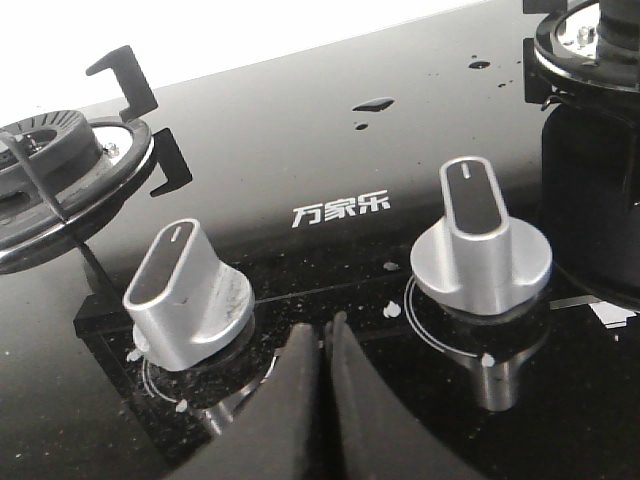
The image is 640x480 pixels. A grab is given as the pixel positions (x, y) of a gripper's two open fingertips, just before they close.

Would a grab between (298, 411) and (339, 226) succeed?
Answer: No

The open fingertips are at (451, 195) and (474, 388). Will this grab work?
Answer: Yes

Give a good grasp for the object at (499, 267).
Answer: [[412, 215], [480, 381]]

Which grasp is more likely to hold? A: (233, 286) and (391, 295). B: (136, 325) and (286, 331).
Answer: B

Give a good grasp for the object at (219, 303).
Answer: [[167, 427], [225, 249]]

